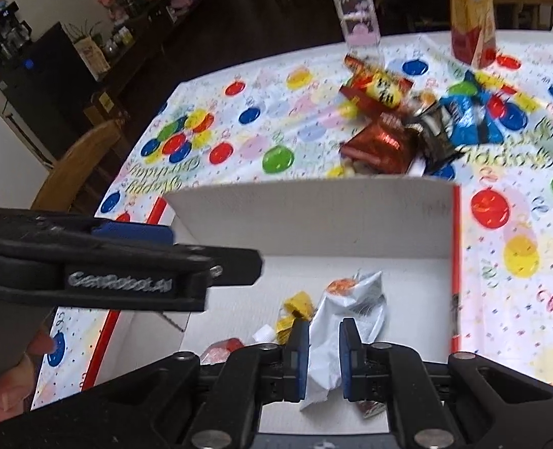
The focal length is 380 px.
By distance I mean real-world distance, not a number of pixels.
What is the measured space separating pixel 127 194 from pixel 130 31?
9.393 feet

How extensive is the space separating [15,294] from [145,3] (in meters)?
3.684

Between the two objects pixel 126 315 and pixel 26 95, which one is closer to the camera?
pixel 126 315

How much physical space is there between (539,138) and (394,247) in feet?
0.795

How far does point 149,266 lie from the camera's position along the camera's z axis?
0.427 ft

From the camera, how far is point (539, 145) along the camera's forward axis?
1.215 ft

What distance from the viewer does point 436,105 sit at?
401 mm

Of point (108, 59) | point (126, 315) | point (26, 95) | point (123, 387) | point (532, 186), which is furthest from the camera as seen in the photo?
point (108, 59)

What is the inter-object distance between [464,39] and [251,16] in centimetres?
290.1

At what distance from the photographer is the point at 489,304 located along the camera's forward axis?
0.974 ft

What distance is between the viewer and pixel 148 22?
283.0 cm

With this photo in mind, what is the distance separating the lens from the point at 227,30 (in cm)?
286.2

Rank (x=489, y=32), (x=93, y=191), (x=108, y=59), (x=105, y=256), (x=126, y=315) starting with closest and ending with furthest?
(x=105, y=256) < (x=126, y=315) < (x=489, y=32) < (x=93, y=191) < (x=108, y=59)

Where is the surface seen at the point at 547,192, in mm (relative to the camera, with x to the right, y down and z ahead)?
(289, -38, 333)

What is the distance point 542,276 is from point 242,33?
115.18 inches

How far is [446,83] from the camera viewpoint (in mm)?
493

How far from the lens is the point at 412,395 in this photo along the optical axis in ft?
0.215

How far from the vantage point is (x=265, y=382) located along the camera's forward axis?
8.5 centimetres

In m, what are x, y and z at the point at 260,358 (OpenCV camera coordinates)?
(-0.005, 0.032, 0.089)

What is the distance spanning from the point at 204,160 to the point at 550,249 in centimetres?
47.6

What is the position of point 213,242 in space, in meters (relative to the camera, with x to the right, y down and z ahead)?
(-0.070, 0.020, 0.420)

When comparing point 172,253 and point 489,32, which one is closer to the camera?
point 172,253

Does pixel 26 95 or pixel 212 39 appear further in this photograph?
pixel 212 39
